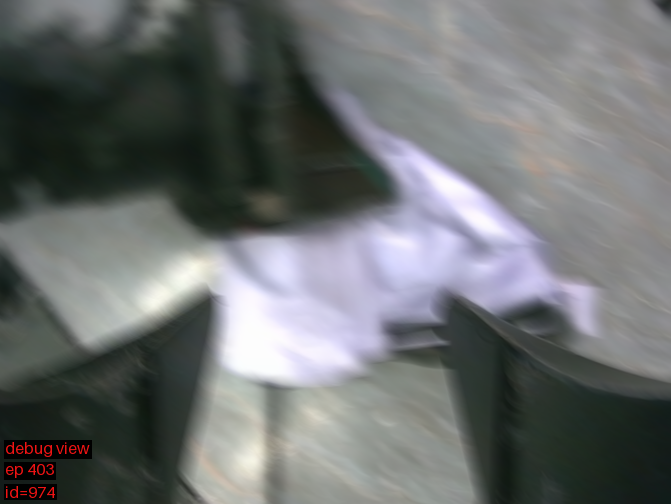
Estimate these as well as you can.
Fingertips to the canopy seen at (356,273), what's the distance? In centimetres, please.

5.4 cm.

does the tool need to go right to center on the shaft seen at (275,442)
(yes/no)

No.

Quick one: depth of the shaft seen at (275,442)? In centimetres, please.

26.2 cm.

